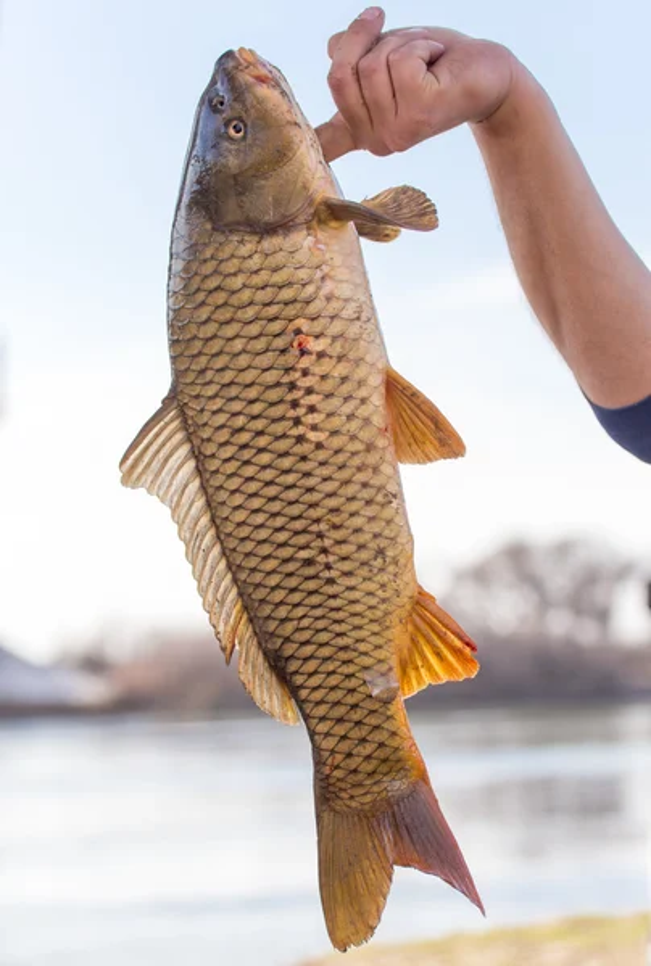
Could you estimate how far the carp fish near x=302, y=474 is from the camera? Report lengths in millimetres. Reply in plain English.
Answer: The camera sees the carp fish near x=302, y=474 at a depth of 1207 millimetres.
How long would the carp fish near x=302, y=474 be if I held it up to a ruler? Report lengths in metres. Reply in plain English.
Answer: A ruler laid along the carp fish near x=302, y=474 would read about 0.540 metres.
